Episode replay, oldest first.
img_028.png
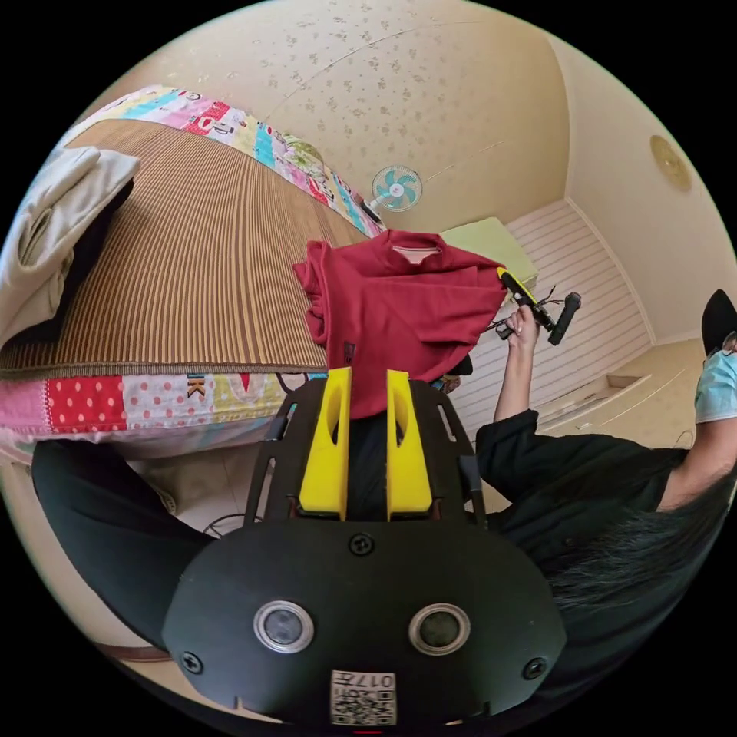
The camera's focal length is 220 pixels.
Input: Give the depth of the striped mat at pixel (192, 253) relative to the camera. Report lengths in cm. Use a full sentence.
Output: The photo places the striped mat at pixel (192, 253) at a depth of 23.7 cm.
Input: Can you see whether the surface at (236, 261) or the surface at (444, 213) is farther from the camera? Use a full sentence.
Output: Of the surface at (236, 261) and the surface at (444, 213), the one sitting further away is the surface at (444, 213).
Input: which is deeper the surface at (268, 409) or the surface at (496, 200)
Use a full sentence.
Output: In this photo, of the surface at (268, 409) and the surface at (496, 200), the more distant one is the surface at (496, 200).
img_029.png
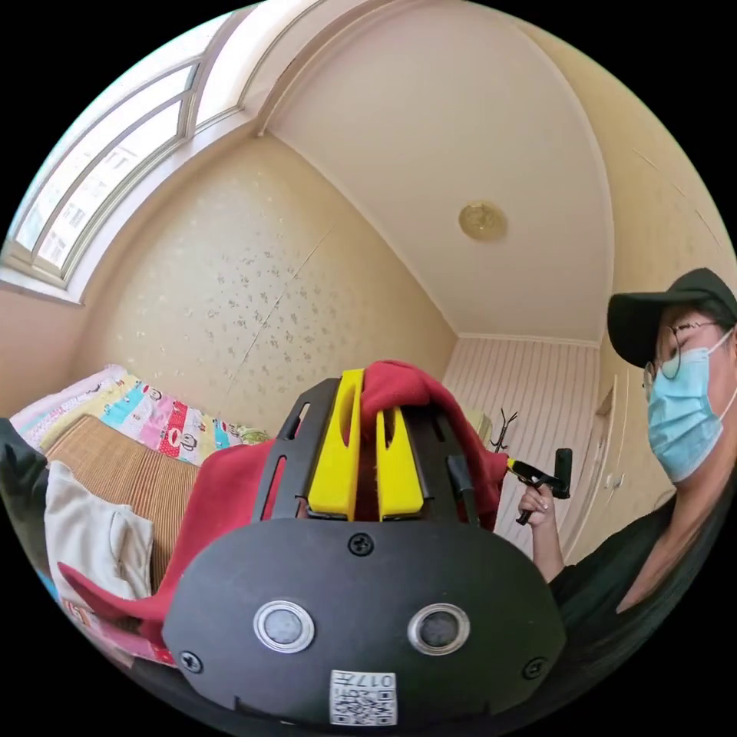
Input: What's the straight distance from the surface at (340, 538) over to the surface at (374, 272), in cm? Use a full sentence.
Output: The vector from the surface at (340, 538) to the surface at (374, 272) has a length of 253.4 cm.
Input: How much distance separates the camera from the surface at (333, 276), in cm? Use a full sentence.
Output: In this image, the depth of the surface at (333, 276) is roughly 198.5 cm.
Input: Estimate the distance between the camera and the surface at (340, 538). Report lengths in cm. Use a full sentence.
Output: Measured from the camera, the surface at (340, 538) is 4.7 cm away.
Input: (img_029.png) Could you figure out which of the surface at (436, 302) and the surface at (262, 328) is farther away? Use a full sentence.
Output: Checking the surface at (436, 302) against the surface at (262, 328), the farther from the camera turns out to be the surface at (436, 302).
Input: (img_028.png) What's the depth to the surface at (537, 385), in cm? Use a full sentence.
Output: From the lens, the surface at (537, 385) is about 214.6 cm away.
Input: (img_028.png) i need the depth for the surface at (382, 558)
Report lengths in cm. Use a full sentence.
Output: The distance between the lens and the surface at (382, 558) is 4.3 cm.
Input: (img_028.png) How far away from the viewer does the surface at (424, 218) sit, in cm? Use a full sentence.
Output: The estimated depth of the surface at (424, 218) from the camera is 186.6 cm.
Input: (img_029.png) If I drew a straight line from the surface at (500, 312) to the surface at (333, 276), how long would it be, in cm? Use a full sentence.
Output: Between the surface at (500, 312) and the surface at (333, 276), the distance is 219.3 cm.
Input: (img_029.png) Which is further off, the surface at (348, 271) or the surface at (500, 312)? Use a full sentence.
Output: Of the two, the surface at (348, 271) and the surface at (500, 312), the farther is the surface at (500, 312).
